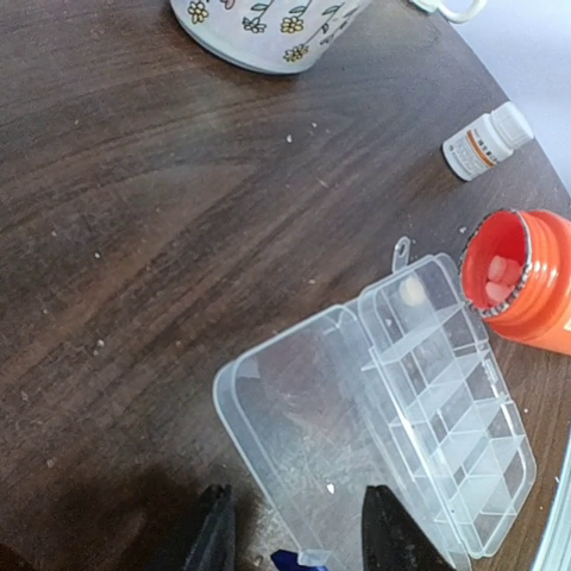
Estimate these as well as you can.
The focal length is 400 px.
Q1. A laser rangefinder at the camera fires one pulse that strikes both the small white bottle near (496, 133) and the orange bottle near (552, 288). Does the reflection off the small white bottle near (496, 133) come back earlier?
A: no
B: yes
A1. A

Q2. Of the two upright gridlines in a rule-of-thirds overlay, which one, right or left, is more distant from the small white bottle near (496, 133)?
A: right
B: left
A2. B

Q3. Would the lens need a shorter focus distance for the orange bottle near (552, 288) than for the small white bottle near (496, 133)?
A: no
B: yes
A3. B

